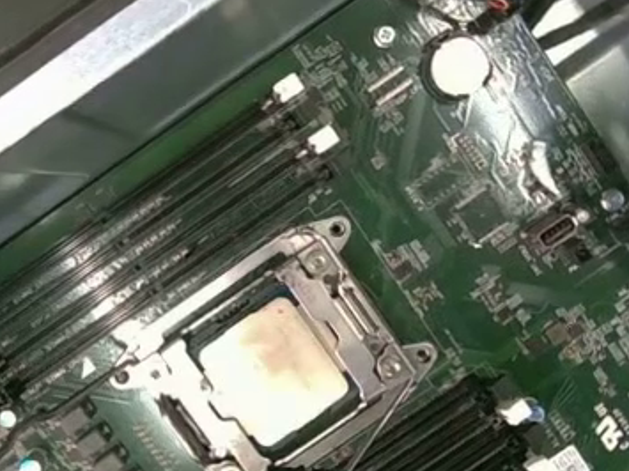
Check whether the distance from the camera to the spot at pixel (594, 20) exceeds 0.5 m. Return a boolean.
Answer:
false
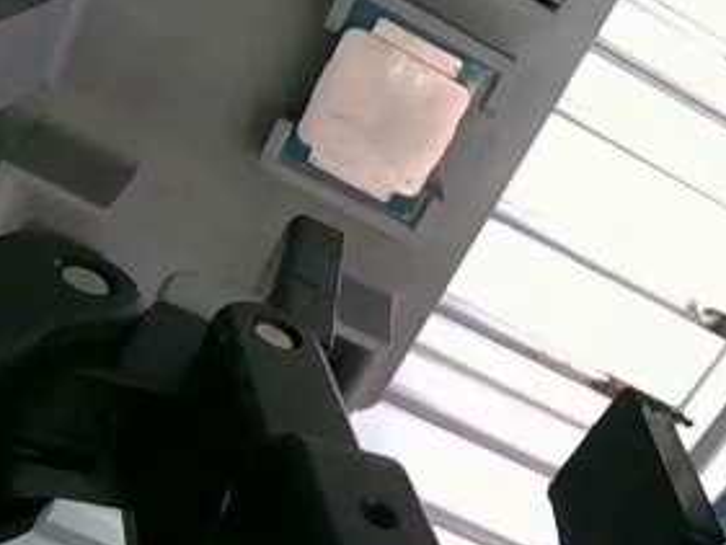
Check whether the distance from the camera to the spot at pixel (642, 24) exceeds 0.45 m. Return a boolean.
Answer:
false
